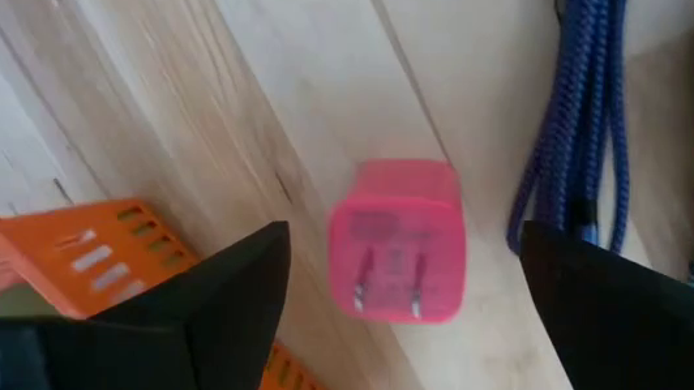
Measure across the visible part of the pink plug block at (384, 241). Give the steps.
True size ≈ 3.4 cm
Edge pixels: (329, 241), (466, 241)
Size in the image = 466 - 329 = 137 px
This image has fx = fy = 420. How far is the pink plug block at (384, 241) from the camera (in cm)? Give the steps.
Distance = focal length · true size / size in the image = 420 · 3.4 / 137 = 10.4 cm
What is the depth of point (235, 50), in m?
0.135
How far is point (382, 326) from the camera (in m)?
0.157
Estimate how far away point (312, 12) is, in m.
0.128
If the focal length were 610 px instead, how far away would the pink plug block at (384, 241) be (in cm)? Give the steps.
Distance = focal length · true size / size in the image = 610 · 3.4 / 137 = 15.1 cm
